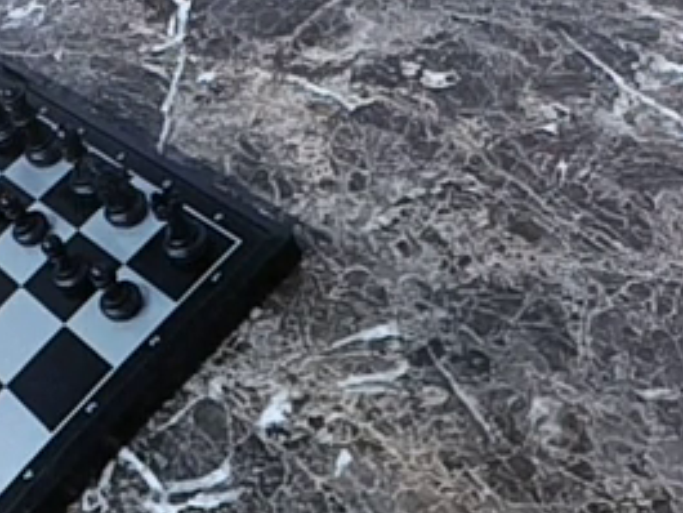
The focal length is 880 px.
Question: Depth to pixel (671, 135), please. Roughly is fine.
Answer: 13in

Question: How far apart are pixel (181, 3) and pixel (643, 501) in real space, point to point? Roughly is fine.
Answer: 13in

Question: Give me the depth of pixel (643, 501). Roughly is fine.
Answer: 10in

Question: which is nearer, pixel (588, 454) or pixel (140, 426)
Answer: pixel (588, 454)

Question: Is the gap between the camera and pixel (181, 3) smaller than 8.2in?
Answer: no

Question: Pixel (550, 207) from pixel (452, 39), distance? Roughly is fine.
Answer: 4in

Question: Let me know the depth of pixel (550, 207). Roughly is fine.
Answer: 13in

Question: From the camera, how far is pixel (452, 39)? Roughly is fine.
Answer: 15in

